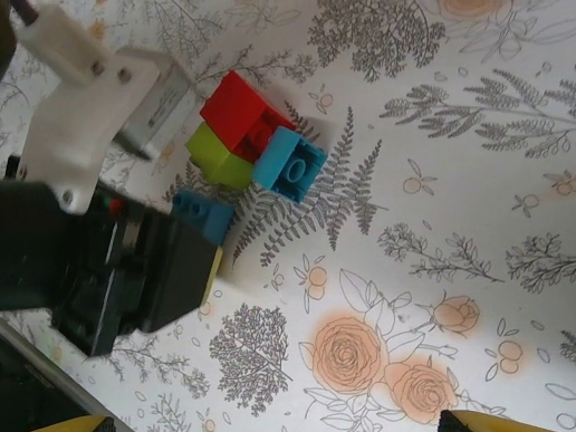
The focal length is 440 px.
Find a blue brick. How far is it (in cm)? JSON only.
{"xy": [287, 168], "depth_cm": 22.6}
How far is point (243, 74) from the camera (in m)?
0.281
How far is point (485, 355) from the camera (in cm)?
18.8
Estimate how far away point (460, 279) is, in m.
0.196
